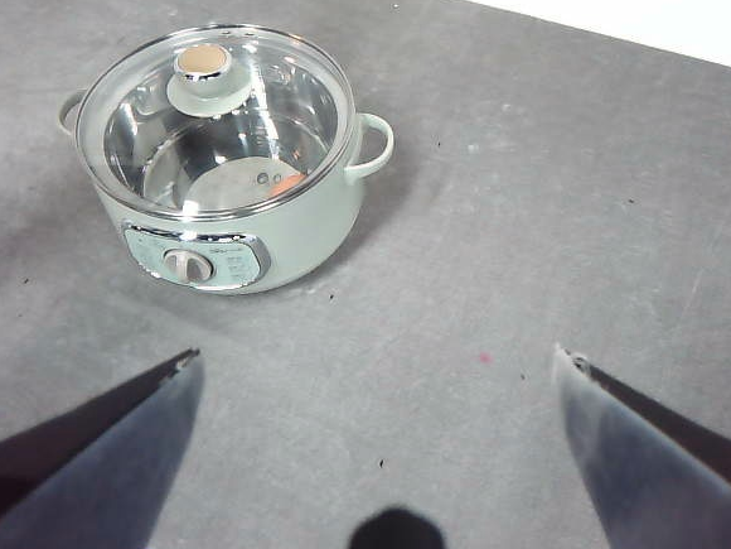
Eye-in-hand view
Is the lid at (x=165, y=149) most distant from the right or left edge of the photo? Right
Relative to the lid at (x=165, y=149), is the camera's pointing error a leftward one? No
